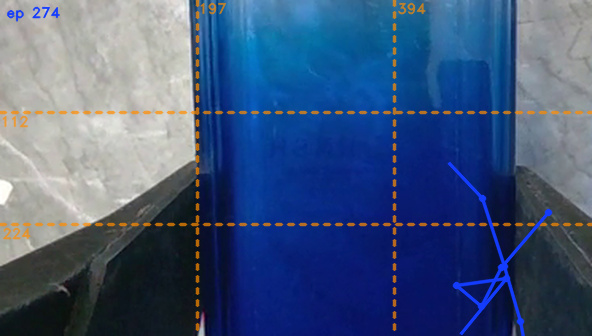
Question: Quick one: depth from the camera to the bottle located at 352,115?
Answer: 4.8 in

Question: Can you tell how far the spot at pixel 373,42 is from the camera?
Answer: 4.7 in

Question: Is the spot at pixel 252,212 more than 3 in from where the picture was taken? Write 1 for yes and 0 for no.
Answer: 1

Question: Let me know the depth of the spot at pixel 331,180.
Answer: 4.9 in

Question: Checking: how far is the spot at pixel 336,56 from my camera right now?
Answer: 4.8 in

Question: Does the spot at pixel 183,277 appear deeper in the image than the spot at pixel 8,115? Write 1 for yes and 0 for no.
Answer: 0

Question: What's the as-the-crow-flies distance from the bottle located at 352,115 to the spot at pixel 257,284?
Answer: 1.4 in

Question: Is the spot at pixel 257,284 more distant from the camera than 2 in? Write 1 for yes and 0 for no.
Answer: 1

